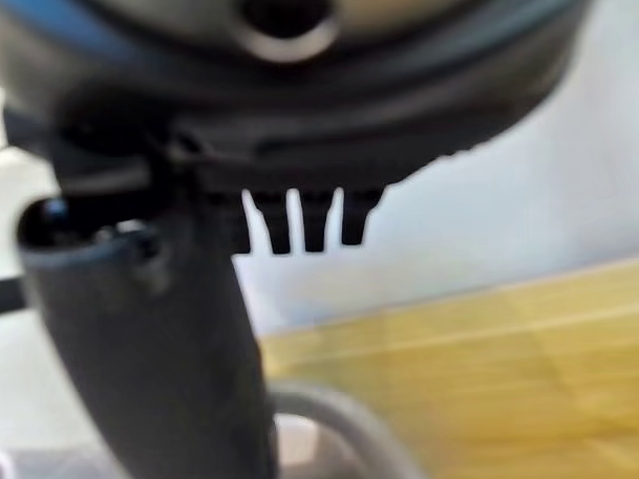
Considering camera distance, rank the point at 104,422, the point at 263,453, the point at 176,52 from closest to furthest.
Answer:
the point at 176,52, the point at 104,422, the point at 263,453

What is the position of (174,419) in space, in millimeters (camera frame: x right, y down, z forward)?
(-31, 39, 66)

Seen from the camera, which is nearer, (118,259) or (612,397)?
(118,259)

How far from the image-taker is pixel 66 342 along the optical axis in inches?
2.17

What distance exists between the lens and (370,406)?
15.7 cm

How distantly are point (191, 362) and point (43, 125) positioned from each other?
0.049 m

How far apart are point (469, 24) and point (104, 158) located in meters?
0.056

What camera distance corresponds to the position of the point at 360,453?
0.432 ft

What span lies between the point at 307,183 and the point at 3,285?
21.7cm

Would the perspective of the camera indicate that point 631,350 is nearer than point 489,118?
No

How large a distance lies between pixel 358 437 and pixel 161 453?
0.088 metres

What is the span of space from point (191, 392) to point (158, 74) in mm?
59

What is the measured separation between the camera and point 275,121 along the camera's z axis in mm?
50

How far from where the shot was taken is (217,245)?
69 mm

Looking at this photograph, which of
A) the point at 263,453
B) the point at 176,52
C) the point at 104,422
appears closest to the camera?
the point at 176,52

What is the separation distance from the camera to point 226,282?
71 mm

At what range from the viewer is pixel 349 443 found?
133 mm

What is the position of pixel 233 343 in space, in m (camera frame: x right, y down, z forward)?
(-0.020, 0.024, 0.072)

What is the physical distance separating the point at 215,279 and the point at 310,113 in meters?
0.040

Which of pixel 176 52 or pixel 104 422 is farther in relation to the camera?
pixel 104 422

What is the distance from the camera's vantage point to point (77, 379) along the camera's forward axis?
0.194 feet

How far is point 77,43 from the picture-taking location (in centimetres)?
4.0

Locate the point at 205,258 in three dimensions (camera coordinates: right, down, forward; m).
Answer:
(-0.024, 0.004, 0.065)
